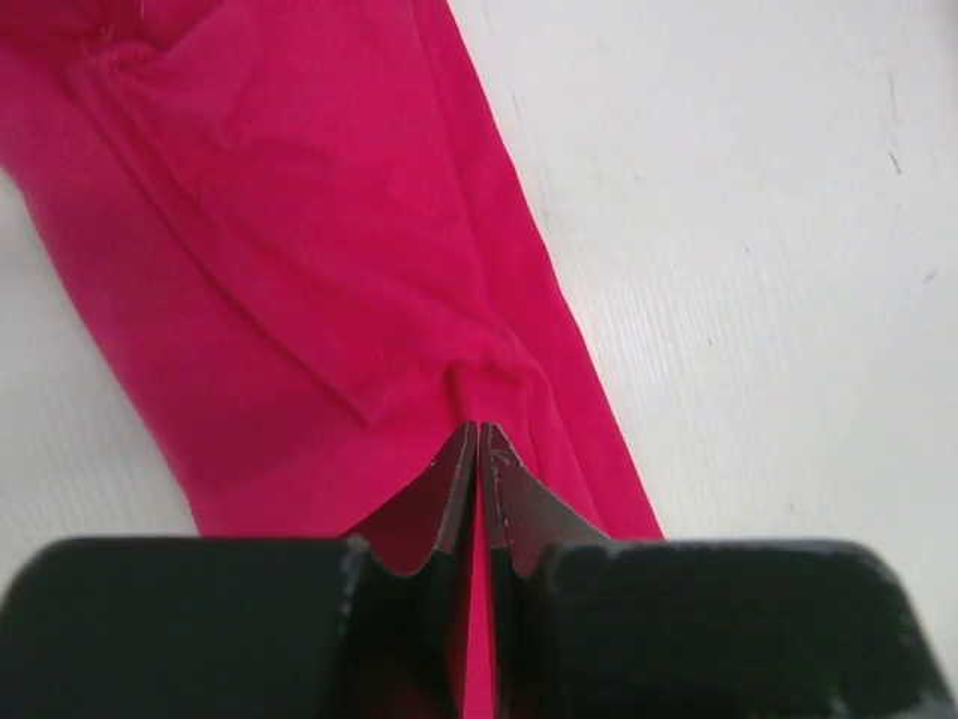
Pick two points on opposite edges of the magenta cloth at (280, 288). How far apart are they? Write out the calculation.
Physical span ≈ 16.1 cm
Edge pixels: (108, 358), (521, 191)
Span in pixels = √((521 - 108)² + (358 - 191)²) = 445 px
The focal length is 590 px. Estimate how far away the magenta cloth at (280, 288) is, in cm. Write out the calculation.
Depth = focal length · physical span / span in pixels = 590 · 16.1 / 445 = 21.3 cm
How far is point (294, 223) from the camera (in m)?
0.201
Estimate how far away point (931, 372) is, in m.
0.318
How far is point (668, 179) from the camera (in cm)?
26.6
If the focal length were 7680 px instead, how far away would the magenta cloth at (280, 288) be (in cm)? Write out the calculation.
Depth = focal length · physical span / span in pixels = 7680 · 16.1 / 445 = 277.9 cm
